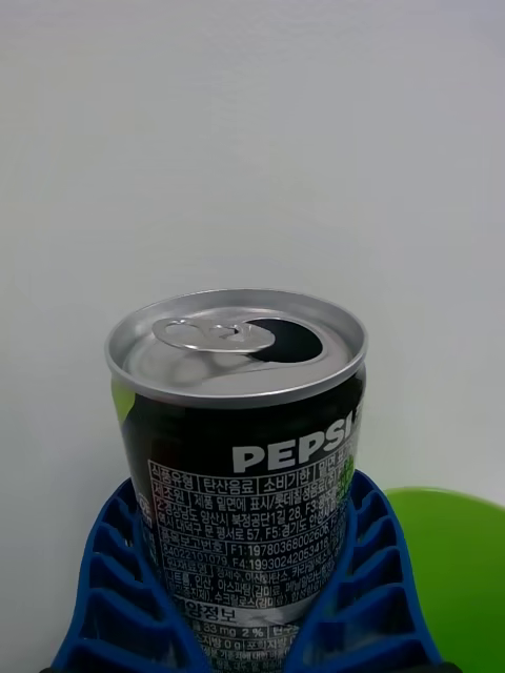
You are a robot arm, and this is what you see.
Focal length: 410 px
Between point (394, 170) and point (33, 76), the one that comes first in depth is point (33, 76).
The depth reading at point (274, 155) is 0.23 m.
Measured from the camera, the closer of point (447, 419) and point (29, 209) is point (29, 209).
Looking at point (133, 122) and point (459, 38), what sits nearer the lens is point (133, 122).
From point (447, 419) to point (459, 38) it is 0.28 m.
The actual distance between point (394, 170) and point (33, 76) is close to 0.20 m.
